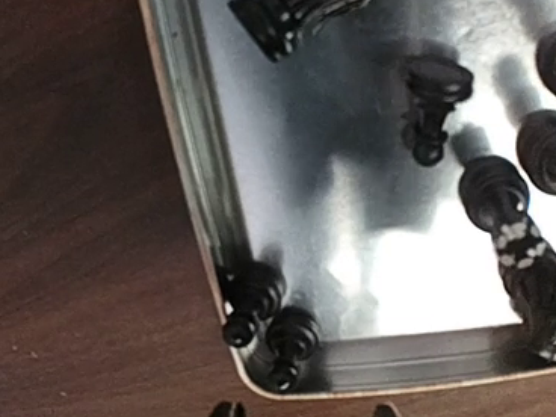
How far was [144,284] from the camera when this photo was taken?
0.501 ft

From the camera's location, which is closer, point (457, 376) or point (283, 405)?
point (457, 376)

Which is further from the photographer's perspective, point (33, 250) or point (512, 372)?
point (33, 250)

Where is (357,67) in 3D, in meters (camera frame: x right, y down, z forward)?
(0.018, -0.033, 0.115)

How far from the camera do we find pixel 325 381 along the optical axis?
5.51 inches

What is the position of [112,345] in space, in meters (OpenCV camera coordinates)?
(-0.057, 0.048, 0.166)

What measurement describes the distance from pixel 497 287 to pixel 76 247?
12.6 cm

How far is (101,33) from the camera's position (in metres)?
0.123

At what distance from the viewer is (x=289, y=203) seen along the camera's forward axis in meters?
0.132

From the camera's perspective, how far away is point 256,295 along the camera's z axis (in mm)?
134

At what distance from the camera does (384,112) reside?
0.118 m

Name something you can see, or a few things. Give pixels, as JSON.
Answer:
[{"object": "tray", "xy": [153, 58]}]

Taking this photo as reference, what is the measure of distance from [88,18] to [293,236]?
80 mm

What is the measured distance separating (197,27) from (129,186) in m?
0.050

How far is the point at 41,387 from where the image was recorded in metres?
0.186

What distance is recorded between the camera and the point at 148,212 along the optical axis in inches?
5.59

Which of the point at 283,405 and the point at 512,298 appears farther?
the point at 283,405

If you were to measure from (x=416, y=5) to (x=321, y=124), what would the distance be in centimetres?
3.7
